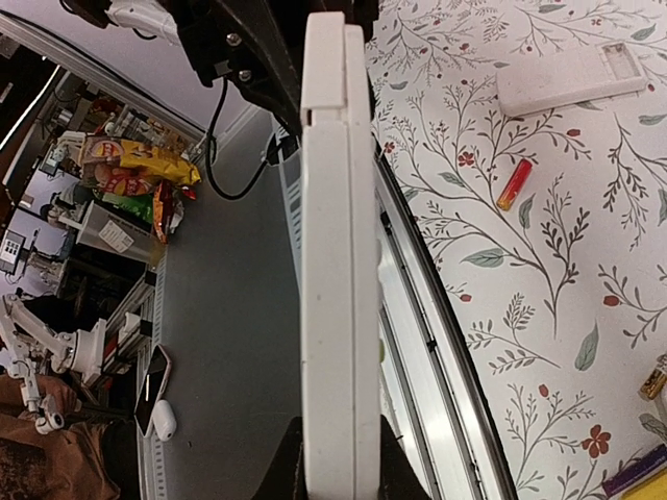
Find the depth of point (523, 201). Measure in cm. About 23.8 centimetres.
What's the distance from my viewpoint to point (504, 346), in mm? 211 millimetres or so.
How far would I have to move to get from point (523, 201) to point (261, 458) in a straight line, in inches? It comes to 13.0 inches.
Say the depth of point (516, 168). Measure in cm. Around 24.3 centimetres.
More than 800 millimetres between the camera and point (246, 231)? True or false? false
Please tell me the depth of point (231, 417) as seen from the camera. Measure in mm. 358 millimetres, roughly.
